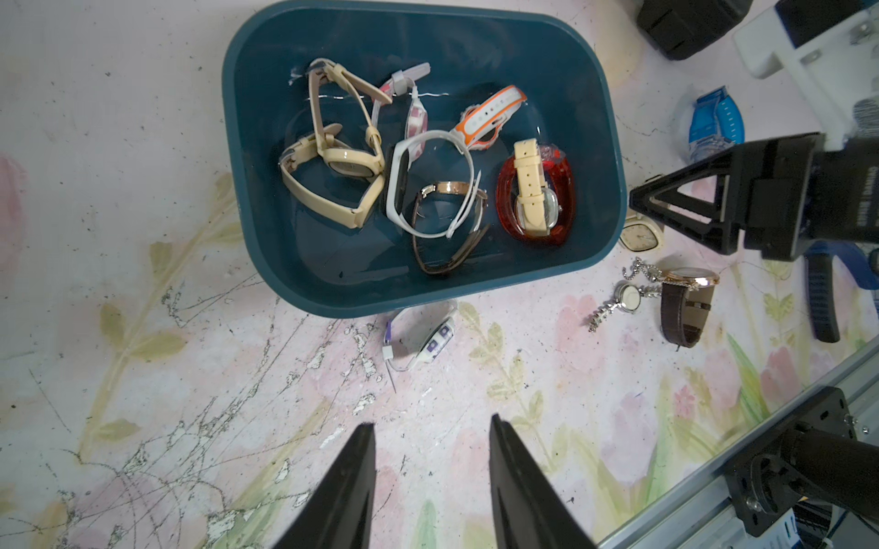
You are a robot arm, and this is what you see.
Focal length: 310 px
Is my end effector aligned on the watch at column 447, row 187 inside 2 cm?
No.
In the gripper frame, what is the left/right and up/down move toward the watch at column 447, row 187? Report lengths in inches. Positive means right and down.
(0.4, -1.5)
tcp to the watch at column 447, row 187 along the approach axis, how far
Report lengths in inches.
5.9
